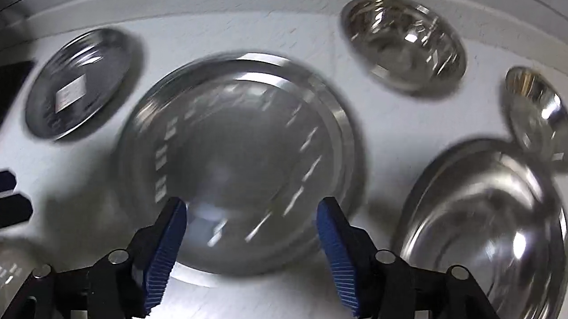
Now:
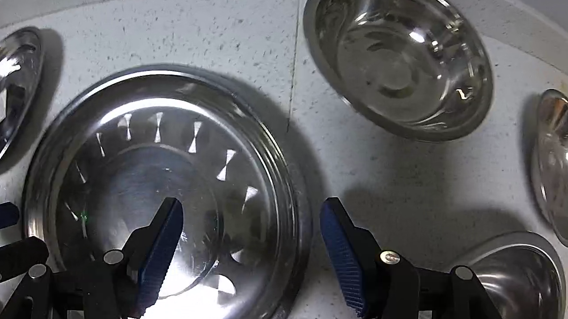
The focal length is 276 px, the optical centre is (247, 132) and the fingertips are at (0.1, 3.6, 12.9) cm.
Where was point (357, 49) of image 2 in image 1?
[373, 48]
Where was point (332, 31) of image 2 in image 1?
[357, 34]
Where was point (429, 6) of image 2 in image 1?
[416, 15]
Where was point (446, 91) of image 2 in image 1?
[433, 68]
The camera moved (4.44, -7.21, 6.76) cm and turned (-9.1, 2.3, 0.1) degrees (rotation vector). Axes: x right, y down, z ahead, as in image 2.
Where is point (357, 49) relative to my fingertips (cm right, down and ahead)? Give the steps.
In image 1: (373, 48)
Lens distortion: too large to triangulate
Depth by eye ≈ 18.0 cm
Right of the camera ≈ 7.8 cm
Down from the camera ≈ -6.0 cm
Offset = (right, down, depth) - fingertips = (7.8, -6.0, 18.0) - (0.1, 3.6, 12.9) = (7.7, -9.6, 5.1) cm
Is that point where the fingertips would close? no
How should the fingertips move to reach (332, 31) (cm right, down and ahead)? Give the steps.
In image 1: (357, 34)
Lens distortion: too large to triangulate
Depth by eye ≈ 17.1 cm
Right of the camera ≈ 5.7 cm
Down from the camera ≈ -6.9 cm
Offset = (right, down, depth) - fingertips = (5.7, -6.9, 17.1) - (0.1, 3.6, 12.9) = (5.6, -10.5, 4.2) cm
Is that point where the fingertips would close? no
